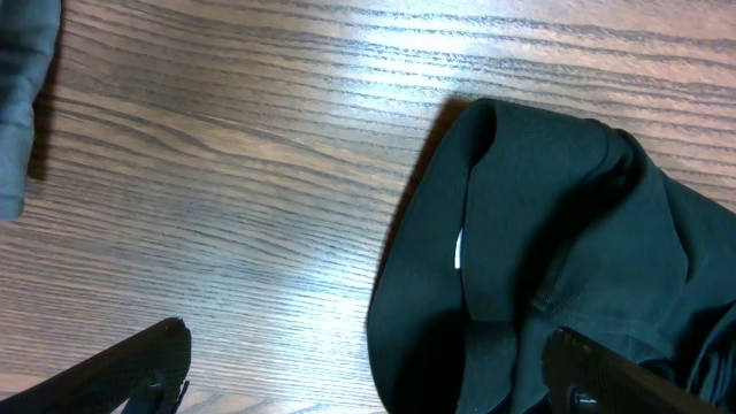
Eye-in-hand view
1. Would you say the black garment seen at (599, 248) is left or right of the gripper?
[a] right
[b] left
a
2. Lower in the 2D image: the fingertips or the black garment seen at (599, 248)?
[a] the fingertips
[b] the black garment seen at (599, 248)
a
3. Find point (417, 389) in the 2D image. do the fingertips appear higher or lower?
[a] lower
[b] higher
b
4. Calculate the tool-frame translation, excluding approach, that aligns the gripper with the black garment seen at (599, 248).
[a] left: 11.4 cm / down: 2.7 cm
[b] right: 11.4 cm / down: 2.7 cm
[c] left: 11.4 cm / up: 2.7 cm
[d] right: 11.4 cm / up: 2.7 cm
b
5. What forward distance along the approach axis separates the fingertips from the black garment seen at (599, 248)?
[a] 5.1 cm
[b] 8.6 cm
b
